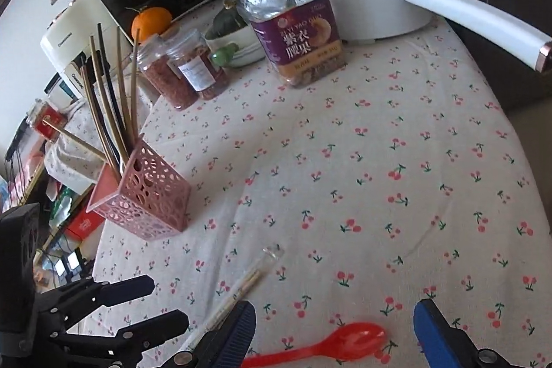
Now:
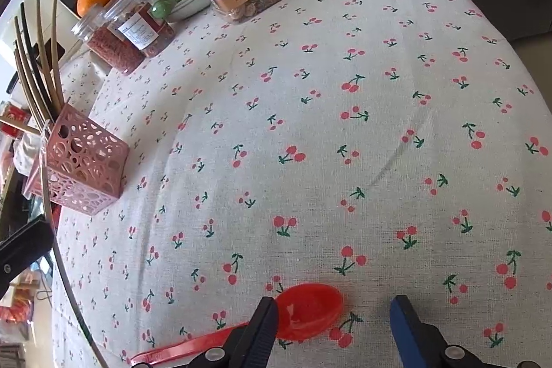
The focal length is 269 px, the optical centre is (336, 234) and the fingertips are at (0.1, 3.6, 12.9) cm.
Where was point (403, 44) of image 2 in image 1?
[435, 138]
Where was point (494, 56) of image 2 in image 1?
[503, 151]
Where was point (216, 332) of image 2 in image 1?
[284, 352]
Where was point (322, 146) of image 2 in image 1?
[373, 222]
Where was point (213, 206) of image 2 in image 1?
[284, 257]
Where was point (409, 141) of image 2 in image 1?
[435, 224]
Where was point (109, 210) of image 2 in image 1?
[170, 241]
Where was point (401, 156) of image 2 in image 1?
[429, 235]
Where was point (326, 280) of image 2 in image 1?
[373, 318]
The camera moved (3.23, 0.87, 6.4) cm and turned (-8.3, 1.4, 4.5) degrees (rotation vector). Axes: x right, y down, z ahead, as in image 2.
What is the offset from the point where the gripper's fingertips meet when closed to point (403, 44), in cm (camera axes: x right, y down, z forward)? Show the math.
Same point in image 1: (435, 138)
Lens distortion: too large to triangulate
Estimated depth ≈ 16.1 cm
Right of the camera ≈ 5.1 cm
Down from the camera ≈ -14.3 cm
Offset = (right, down, depth) − fingertips = (5.1, -14.3, 16.1) − (0.1, 3.6, 12.9) = (5.0, -17.9, 3.2) cm
Would closing now pinch that exact spot? no
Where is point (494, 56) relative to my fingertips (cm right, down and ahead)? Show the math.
Same point in image 1: (503, 151)
Lens distortion: too large to triangulate
Estimated depth ≈ 14.0 cm
Right of the camera ≈ 11.8 cm
Down from the camera ≈ -13.1 cm
Offset = (right, down, depth) − fingertips = (11.8, -13.1, 14.0) − (0.1, 3.6, 12.9) = (11.7, -16.7, 1.1) cm
Would closing now pinch that exact spot? no
